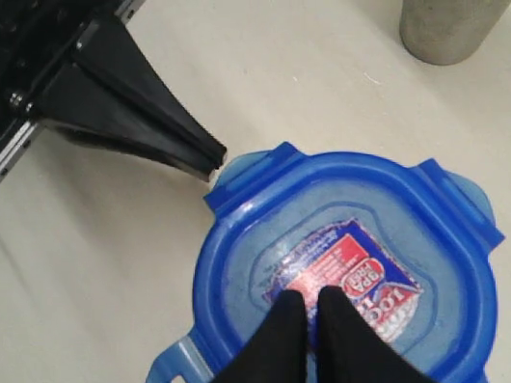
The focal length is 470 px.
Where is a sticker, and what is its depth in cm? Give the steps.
Location: (340, 255)
Endpoints: (296, 245), (393, 341)
Size in pixels = sqrt((393 - 296)**2 + (341 - 245)**2) = 136 px
True size ~ 3.8 cm
Distance = focal length * true size / size in pixels = 470 * 3.8 / 136 = 13.1 cm
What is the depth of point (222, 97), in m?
0.348
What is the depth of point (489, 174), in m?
0.327
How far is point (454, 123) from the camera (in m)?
0.338
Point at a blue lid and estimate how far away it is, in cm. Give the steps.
Location: (404, 236)
Endpoints: (194, 284), (491, 271)
Size in pixels = sqrt((491 - 194)**2 + (284 - 271)**2) = 297 px
True size ~ 8.5 cm
Distance = focal length * true size / size in pixels = 470 * 8.5 / 297 = 13.5 cm
